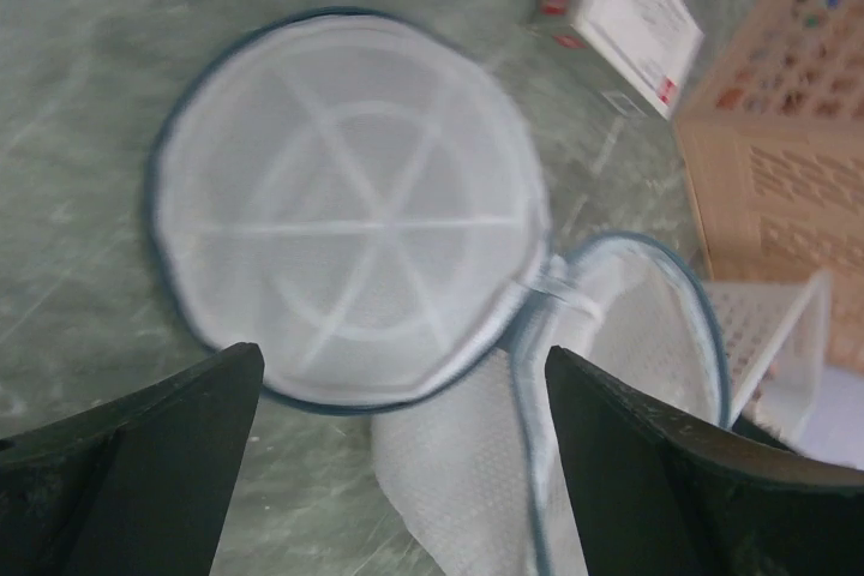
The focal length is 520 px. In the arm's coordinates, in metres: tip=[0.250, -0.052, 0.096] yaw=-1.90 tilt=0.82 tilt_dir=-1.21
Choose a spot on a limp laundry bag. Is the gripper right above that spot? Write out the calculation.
Limp laundry bag: at (348, 225)
Going straight down, the gripper lands at: (302, 287)
Offset right in the image ≈ 0.020 m
Offset up in the image ≈ 0.021 m
Image right, in the arm's axes = (cos(yaw), sin(yaw)) = (cos(-1.90), sin(-1.90)) = (-0.323, -0.946)
Image up, in the arm's axes = (-sin(yaw), cos(yaw)) = (0.946, -0.323)
Move = offset right * image right + offset up * image up = 0.020 * (-0.323, -0.946) + 0.021 * (0.946, -0.323) = (0.013, -0.026) m
Target = tip + move = (0.250, -0.052) + (0.013, -0.026) = (0.263, -0.078) m
Distance to move = sqrt(0.013^2 + (-0.026)^2) = 0.029 m
Lined up (within 0.02 m)? 0.029 >= 0.02, so no
